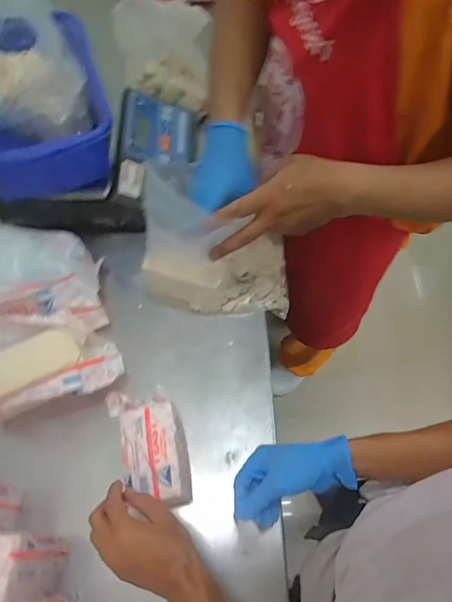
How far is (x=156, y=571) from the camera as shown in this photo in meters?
0.368

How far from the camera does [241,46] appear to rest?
72.3cm

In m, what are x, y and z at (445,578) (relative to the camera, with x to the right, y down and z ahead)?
(0.149, 0.188, 0.242)

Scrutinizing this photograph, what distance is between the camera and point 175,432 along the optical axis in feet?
1.703

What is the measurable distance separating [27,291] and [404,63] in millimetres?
537

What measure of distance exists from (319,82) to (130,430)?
49.6 centimetres

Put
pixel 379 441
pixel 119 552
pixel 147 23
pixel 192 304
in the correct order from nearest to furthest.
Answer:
pixel 119 552 < pixel 379 441 < pixel 192 304 < pixel 147 23

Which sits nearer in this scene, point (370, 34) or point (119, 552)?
point (119, 552)

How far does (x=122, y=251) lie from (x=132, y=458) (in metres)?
0.385

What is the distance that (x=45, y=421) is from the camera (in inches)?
25.24

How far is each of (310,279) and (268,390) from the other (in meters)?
0.318

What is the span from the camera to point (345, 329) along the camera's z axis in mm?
909

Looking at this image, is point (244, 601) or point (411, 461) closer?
point (411, 461)

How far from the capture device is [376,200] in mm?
515

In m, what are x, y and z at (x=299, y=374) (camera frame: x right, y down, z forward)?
(0.260, 0.264, 1.412)

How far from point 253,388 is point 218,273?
0.583 ft

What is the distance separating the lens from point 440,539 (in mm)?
272

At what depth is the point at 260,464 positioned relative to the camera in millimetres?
469

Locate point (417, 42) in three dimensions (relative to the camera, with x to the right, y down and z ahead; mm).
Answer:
(204, -265, 477)

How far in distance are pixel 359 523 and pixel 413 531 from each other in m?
0.110

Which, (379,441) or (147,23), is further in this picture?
(147,23)

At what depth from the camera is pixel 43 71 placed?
0.687m

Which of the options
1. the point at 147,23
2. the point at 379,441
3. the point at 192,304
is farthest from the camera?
the point at 147,23
